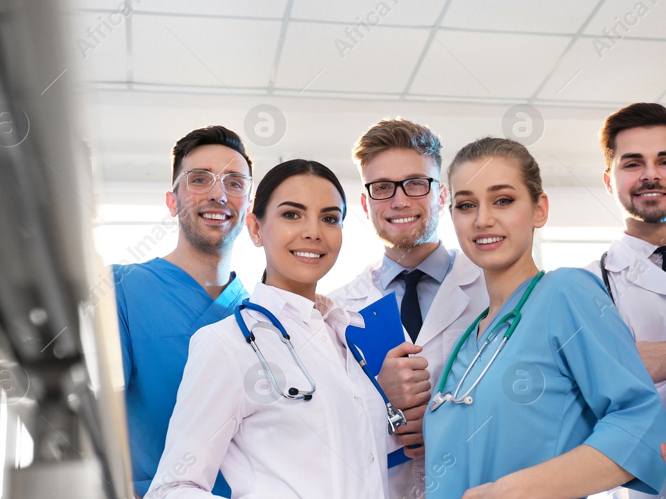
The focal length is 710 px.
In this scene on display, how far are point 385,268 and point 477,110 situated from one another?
302 cm

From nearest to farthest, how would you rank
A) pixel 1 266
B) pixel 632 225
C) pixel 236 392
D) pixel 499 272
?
pixel 1 266 → pixel 236 392 → pixel 499 272 → pixel 632 225

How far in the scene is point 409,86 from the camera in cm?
445

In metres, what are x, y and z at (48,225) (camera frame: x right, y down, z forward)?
(-0.12, -0.01, 0.30)

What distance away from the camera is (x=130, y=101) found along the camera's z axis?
4367 millimetres

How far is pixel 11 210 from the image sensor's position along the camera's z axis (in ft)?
0.95

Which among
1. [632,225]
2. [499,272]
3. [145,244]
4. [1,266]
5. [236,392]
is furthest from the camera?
[145,244]

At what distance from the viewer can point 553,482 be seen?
3.25ft

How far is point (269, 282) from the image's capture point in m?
1.35

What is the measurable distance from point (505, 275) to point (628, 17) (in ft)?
10.1

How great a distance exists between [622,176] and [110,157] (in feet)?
11.8

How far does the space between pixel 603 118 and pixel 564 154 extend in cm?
59

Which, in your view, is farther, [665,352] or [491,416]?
[665,352]

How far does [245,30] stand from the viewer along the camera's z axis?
12.6ft

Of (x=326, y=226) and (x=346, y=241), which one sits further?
(x=346, y=241)

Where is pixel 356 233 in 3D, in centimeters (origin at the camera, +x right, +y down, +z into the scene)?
(17, -11, 483)

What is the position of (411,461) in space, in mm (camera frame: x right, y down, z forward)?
(161, 437, 1448)

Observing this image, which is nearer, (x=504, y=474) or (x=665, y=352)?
(x=504, y=474)

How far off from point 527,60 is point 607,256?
2.63 m

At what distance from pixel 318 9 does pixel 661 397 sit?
9.18ft

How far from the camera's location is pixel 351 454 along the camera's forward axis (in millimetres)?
1095

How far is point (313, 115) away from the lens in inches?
179

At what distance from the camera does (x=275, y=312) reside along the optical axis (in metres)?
1.23
